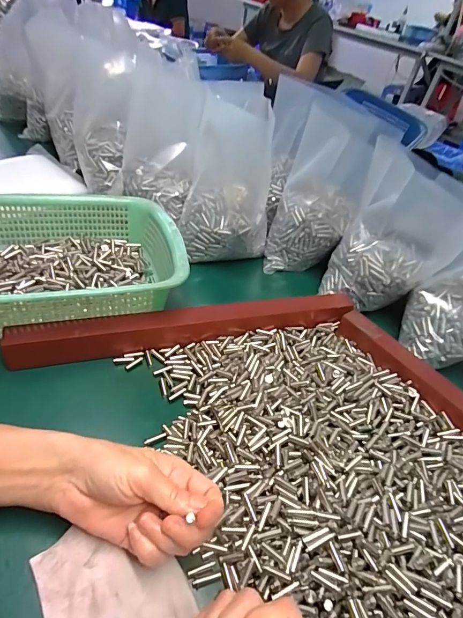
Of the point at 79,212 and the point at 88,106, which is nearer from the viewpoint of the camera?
the point at 79,212

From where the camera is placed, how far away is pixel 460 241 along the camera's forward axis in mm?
416

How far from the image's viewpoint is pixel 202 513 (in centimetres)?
25.1

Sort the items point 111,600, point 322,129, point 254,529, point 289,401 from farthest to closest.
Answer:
point 322,129
point 289,401
point 254,529
point 111,600

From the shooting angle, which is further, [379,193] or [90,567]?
[379,193]

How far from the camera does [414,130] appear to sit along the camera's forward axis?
0.781 meters

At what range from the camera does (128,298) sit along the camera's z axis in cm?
45.1

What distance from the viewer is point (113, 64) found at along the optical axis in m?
0.617

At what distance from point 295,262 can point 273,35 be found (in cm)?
133.9

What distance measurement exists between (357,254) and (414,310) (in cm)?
10.1

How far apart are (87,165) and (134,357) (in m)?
0.398

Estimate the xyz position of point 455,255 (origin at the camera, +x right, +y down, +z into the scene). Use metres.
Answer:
(0.256, -0.061, 0.427)

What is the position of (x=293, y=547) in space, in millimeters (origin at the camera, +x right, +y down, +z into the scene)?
(46, 174, 273)

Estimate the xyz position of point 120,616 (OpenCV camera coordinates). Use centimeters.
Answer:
(-7.2, 20.0, 24.3)

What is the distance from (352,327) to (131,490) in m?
0.319

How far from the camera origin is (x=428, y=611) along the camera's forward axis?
249 mm

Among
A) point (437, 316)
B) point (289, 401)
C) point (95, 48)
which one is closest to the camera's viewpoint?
point (289, 401)

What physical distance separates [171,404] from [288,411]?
0.378 ft

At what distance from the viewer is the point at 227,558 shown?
27.6 cm

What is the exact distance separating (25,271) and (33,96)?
1.581 ft

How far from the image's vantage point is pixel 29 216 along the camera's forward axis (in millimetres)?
495

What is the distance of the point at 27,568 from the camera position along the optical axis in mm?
259

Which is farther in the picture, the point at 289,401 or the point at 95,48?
the point at 95,48
